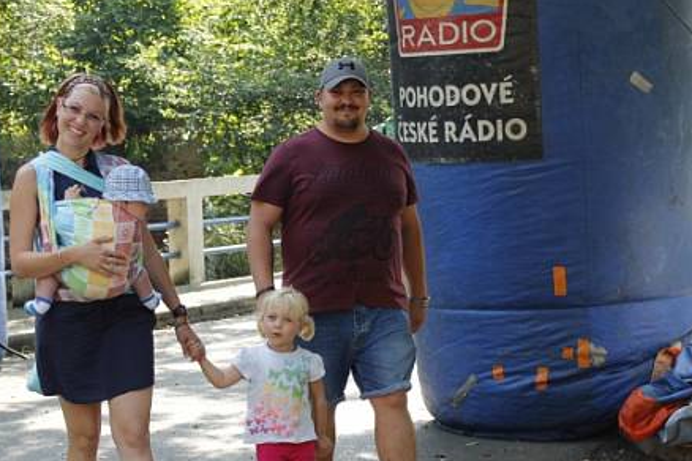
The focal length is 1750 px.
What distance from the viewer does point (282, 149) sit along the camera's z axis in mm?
6860

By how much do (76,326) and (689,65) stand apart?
162 inches

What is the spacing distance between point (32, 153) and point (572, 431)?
18988mm

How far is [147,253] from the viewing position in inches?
249

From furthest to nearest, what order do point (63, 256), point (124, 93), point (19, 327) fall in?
point (124, 93) → point (19, 327) → point (63, 256)

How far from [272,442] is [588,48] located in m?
3.12

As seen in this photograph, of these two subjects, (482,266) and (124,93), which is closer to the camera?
(482,266)

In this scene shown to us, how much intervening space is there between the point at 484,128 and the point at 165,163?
64.4 ft

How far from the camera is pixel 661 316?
8808 millimetres

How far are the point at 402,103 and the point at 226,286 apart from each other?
9.18m

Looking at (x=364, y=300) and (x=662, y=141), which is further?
(x=662, y=141)

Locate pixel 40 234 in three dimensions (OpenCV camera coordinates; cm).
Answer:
(-108, 1, 614)

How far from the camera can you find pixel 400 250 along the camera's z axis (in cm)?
696

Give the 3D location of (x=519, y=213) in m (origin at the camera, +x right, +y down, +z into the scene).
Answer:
(0.84, -0.08, 8.56)

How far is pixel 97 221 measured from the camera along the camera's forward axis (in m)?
6.08

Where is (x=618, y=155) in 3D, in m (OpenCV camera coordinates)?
(1.33, -0.37, 8.63)

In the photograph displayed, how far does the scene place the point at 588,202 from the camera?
8557mm

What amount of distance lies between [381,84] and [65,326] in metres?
22.0

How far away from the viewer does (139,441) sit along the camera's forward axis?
6087 millimetres

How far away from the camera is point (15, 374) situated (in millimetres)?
12112

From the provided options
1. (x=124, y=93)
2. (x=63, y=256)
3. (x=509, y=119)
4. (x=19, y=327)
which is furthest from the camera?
(x=124, y=93)

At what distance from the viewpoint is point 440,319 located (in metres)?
8.83

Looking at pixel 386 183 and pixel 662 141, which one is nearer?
pixel 386 183
